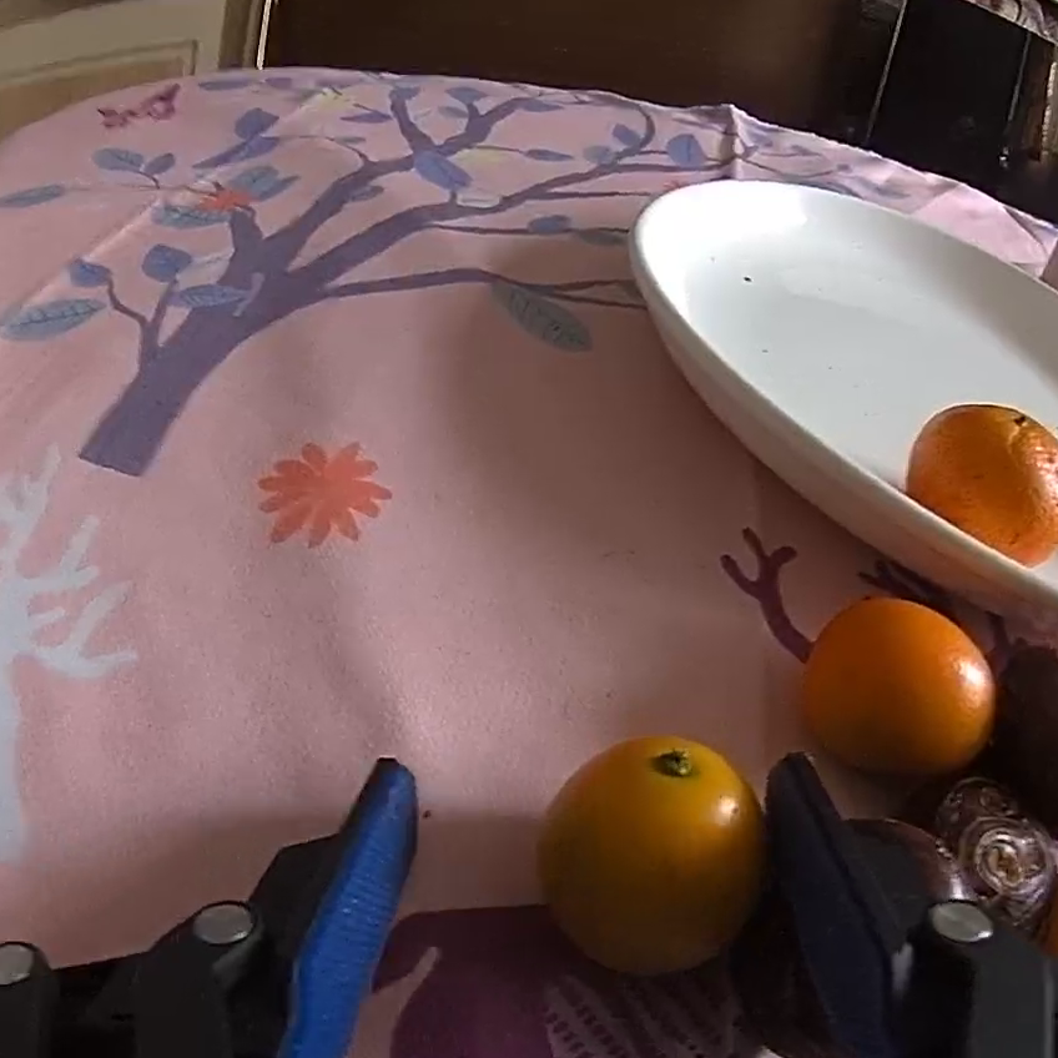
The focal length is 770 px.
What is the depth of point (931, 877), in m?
0.102
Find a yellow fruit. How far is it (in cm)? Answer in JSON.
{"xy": [650, 849], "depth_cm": 10.1}
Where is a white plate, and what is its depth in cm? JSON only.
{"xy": [824, 320], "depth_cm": 27.7}
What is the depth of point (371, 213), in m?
0.278
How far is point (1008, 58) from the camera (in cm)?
78.0
